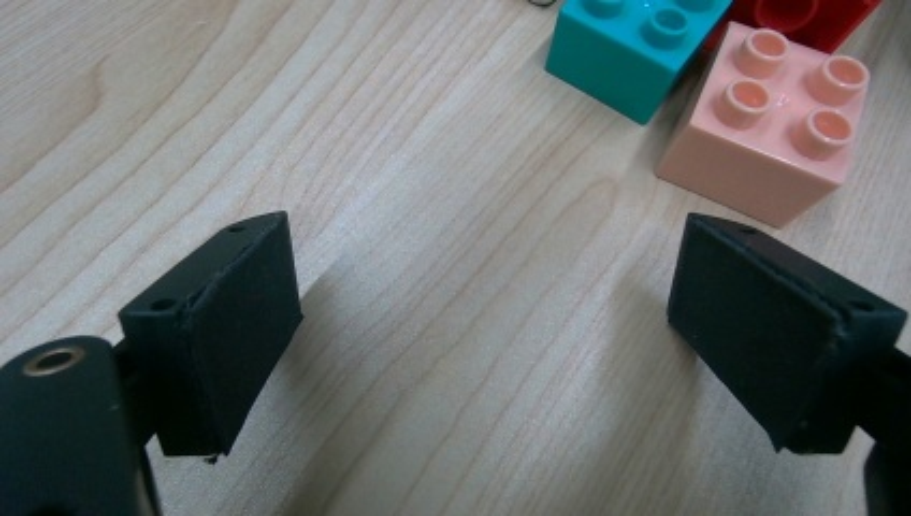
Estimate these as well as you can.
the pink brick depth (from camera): 10.0cm
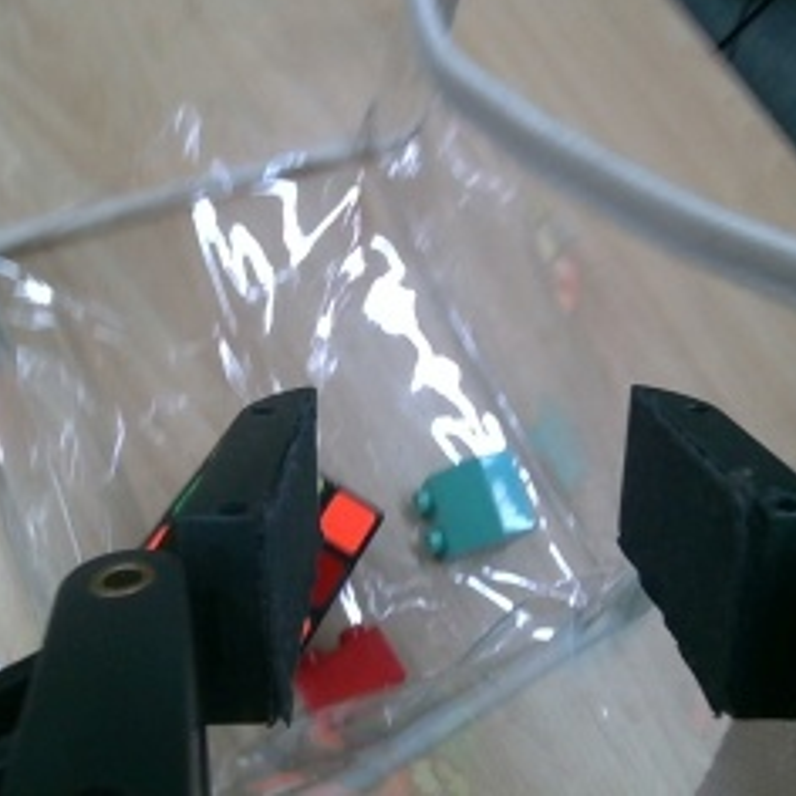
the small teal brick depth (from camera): 27.0cm
